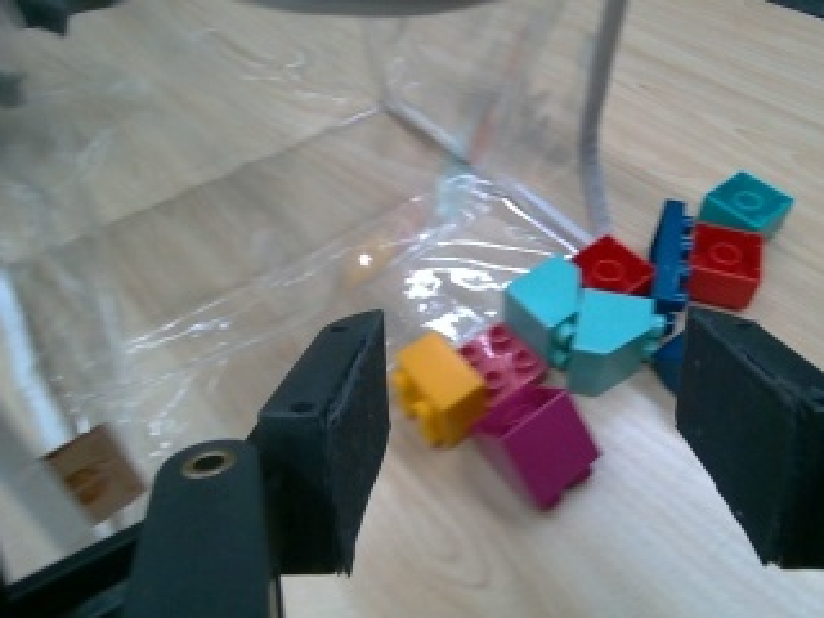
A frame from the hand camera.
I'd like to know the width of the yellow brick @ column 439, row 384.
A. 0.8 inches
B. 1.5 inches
B
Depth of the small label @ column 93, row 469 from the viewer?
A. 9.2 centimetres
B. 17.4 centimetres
B
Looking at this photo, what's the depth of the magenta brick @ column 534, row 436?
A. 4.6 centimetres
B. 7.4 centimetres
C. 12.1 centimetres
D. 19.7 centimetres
D
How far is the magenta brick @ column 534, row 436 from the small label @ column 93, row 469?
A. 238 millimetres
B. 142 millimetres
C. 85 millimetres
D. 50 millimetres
B
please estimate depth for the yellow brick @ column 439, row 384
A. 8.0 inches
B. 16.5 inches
A
